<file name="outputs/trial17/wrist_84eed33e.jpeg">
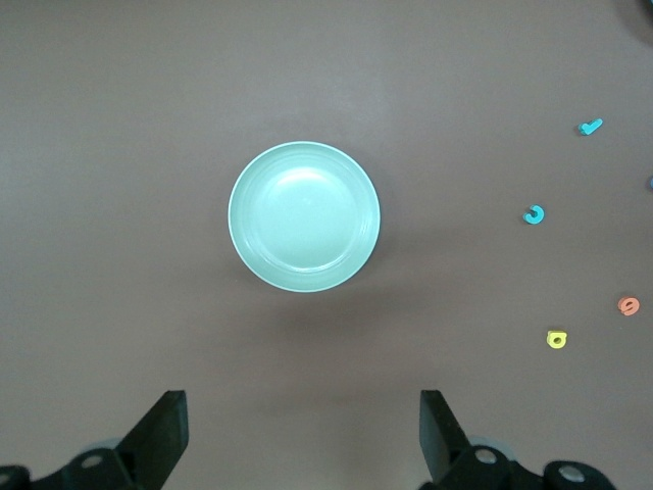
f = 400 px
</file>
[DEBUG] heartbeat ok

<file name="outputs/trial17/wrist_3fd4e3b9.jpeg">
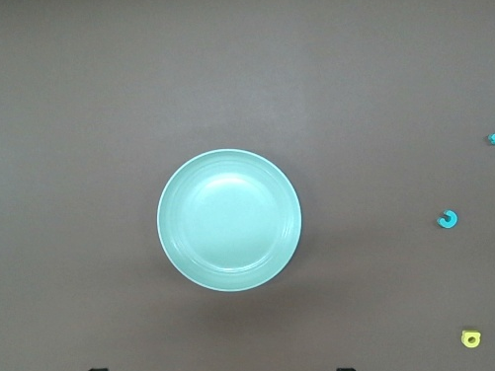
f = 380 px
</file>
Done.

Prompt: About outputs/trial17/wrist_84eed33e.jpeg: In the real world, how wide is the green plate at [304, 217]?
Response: Looks like 200 mm.

